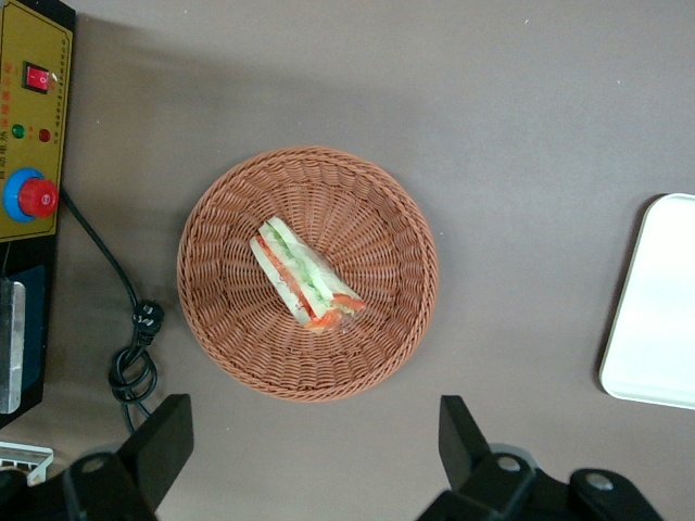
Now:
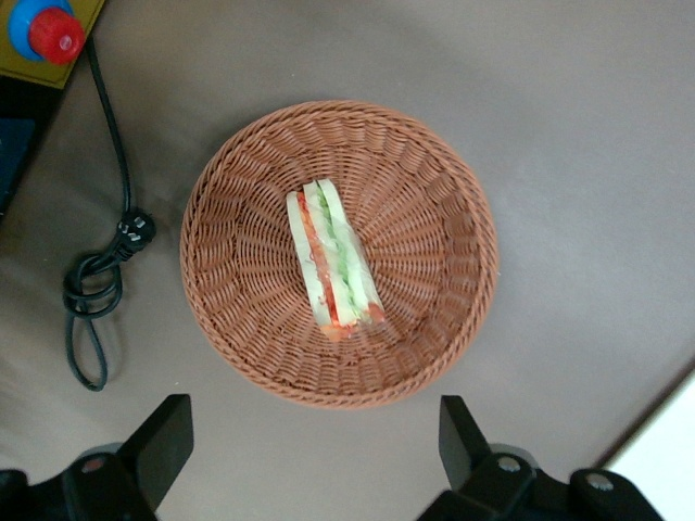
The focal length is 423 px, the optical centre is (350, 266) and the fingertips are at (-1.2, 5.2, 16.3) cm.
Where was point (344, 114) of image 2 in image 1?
[263, 164]
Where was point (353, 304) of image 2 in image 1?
[321, 299]
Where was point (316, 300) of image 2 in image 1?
[294, 308]
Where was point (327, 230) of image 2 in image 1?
[285, 254]
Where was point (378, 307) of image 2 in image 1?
[349, 297]
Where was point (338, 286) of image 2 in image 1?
[306, 291]
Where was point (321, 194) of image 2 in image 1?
[273, 230]
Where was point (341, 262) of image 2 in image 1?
[303, 272]
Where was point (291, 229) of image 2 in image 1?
[260, 265]
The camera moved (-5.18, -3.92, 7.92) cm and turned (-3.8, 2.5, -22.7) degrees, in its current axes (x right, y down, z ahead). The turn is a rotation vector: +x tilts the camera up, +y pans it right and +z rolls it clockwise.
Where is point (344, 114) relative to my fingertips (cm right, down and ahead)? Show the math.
In image 1: (263, 164)
Lens distortion: small
With the camera's turn undone = (263, 164) rotated by (3.8, -2.5, 22.7) degrees = (295, 103)
Parallax in x = 295 - 344 = -49 px
Pixels from centre = 295 - 350 = -55 px
Depth = (focal length * move right - pixels from centre * move ahead) / parallax = (423 * (-5.18) - (-55) * 7.92) / (-49) = (-2191.14 - (-435.6)) / (-49) = -1755.54 / (-49) = 35.8 cm
Right of the camera = (x - centre x) * depth / focal length = (344 - 350) * 35.8 / 423 = -0.5 cm
Down from the camera = (y - centre y) * depth / focal length = (114 - 266) * 35.8 / 423 = -12.9 cm
Offset = (right, down, depth) - fingertips = (-0.5, -12.9, 35.8) - (-1.2, 5.2, 16.3) = (0.7, -18.1, 19.5) cm
Is that point where the fingertips would close? no
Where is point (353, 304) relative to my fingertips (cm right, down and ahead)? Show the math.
In image 1: (321, 299)
Lens distortion: small
With the camera's turn undone = (321, 299) rotated by (3.8, -2.5, 22.7) degrees = (298, 254)
Parallax in x = 298 - 353 = -55 px
Pixels from centre = 298 - 350 = -52 px
Depth = (focal length * move right - pixels from centre * move ahead) / parallax = (423 * (-5.18) - (-52) * 7.92) / (-55) = (-2191.14 - (-411.84)) / (-55) = -1779.3 / (-55) = 32.4 cm
Right of the camera = (x - centre x) * depth / focal length = (353 - 350) * 32.4 / 423 = 0.2 cm
Down from the camera = (y - centre y) * depth / focal length = (304 - 266) * 32.4 / 423 = 2.9 cm
Offset = (right, down, depth) - fingertips = (0.2, 2.9, 32.4) - (-1.2, 5.2, 16.3) = (1.4, -2.3, 16.1) cm
Is that point where the fingertips would close? no
